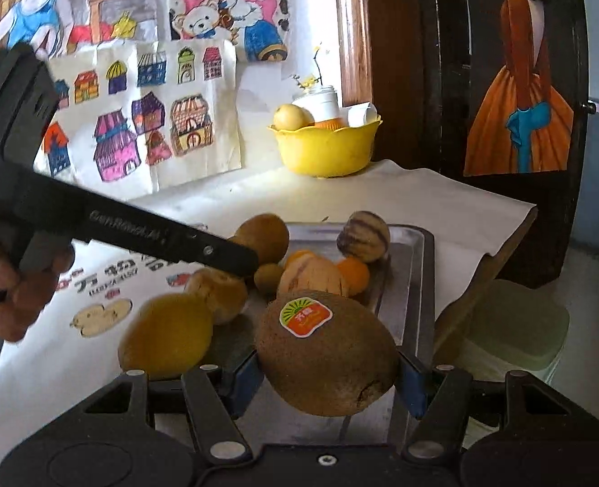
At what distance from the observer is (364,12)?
55.5 centimetres

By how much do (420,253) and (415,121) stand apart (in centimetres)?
57.3

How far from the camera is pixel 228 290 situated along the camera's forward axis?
0.809ft

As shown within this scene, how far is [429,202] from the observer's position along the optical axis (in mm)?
463

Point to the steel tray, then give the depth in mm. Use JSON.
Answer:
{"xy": [414, 286], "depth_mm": 263}

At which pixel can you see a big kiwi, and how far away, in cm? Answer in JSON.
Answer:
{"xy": [326, 351], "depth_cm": 10.6}

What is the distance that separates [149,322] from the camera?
0.20 m

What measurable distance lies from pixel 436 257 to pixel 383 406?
18.7 centimetres

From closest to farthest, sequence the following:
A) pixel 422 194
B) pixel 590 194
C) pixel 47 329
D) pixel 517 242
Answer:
pixel 47 329, pixel 517 242, pixel 422 194, pixel 590 194

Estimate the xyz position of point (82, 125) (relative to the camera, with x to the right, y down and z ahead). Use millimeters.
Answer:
(-340, -190, 427)

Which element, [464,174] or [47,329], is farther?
[464,174]

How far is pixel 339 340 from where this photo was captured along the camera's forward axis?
10.8cm

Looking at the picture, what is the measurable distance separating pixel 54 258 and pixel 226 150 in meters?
0.51

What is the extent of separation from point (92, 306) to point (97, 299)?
0.01 meters

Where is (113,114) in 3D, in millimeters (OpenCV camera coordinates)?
(-299, -210, 455)

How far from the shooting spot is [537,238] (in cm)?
109.1

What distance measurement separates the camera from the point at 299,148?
56.2 centimetres

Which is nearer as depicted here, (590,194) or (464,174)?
(464,174)

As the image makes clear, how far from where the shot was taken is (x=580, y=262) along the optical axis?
4.325 ft
